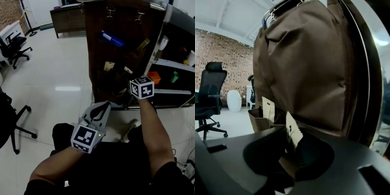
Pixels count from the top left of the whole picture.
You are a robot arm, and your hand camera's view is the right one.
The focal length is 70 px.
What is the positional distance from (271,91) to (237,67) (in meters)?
2.829

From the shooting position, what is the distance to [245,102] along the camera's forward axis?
2439 mm

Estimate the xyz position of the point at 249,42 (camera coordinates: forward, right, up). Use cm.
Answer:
(194.5, -166.1, 210.9)

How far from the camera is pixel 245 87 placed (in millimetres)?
2350

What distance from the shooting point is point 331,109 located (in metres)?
0.078

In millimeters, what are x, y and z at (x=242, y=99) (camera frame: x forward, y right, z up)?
(2328, -1922, -98)

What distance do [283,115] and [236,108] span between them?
237.7 centimetres

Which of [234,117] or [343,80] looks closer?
[343,80]

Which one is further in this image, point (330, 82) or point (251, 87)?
point (251, 87)

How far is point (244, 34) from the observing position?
158.3 centimetres

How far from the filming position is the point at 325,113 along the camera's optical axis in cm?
8.4

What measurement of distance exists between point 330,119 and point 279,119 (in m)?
0.111

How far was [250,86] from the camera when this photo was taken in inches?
94.34

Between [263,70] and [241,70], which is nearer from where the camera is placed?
[263,70]

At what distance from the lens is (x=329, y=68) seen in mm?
61

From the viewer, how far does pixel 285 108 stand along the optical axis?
0.131m

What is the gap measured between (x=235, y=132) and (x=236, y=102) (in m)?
1.144
